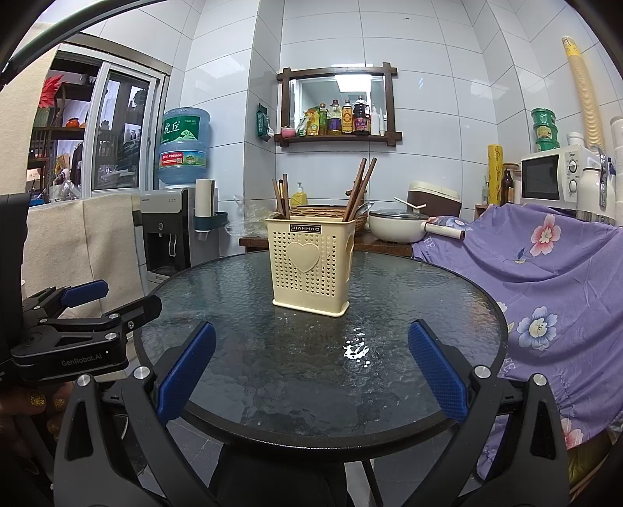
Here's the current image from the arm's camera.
Query: Quick sanity check: the spot at pixel 403,260 more than 1800 millimeters out from the camera?
Result: no
Query: How far is the spot at pixel 156,230 beyond the spot at pixel 361,392 as seen from the camera, in millimetres?
Result: about 768 millimeters
Query: How far from the camera would you say the spot at pixel 419,378 is, in millimetres?
Result: about 231 millimeters
Query: the depth at the spot at pixel 219,153, in millimetres?
Result: about 1124 millimeters
Query: In terms of depth, which comes first from the camera: the spot at pixel 339,332 or the spot at pixel 421,412?
Result: the spot at pixel 421,412
